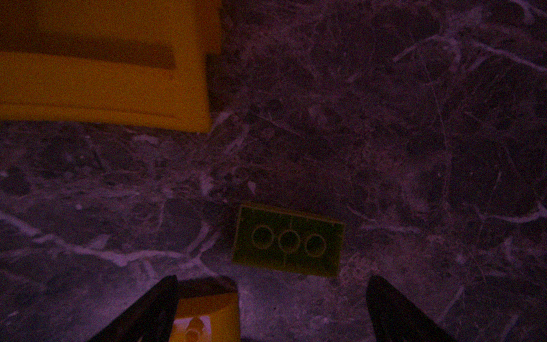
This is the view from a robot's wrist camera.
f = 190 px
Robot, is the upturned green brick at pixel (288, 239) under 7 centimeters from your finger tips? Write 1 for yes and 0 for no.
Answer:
1
